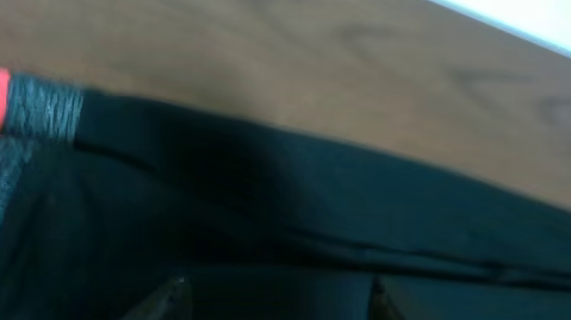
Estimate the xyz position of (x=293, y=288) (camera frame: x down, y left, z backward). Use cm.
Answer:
(7.1, -0.4, -21.3)

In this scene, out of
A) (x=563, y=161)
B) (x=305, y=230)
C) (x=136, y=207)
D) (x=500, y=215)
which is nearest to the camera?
(x=136, y=207)

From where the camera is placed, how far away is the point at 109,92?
23.2 cm

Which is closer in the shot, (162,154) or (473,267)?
(162,154)

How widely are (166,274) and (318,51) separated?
0.668ft

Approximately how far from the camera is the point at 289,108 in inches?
10.70

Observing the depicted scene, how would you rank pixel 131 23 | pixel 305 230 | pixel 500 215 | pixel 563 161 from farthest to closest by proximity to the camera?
1. pixel 563 161
2. pixel 500 215
3. pixel 131 23
4. pixel 305 230

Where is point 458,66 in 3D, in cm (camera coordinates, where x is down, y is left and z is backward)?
(-8.7, -16.0, -36.1)

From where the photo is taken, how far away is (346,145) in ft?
0.890

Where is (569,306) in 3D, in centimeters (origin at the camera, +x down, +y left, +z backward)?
(10.3, -19.9, -27.5)

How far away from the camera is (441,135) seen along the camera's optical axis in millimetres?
311

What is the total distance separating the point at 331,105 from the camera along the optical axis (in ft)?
0.941

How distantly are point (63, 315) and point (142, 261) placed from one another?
41mm

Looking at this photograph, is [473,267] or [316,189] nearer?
[316,189]

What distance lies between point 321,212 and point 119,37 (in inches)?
6.88

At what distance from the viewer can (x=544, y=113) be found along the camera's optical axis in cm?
37.1

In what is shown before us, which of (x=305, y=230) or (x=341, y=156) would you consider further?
(x=341, y=156)

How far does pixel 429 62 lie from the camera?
34.9cm

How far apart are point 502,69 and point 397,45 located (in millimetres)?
119

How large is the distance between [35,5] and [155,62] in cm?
8.4

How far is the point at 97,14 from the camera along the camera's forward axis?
10.04 inches

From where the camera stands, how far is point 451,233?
0.266m

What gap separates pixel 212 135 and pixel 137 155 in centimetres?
4.5
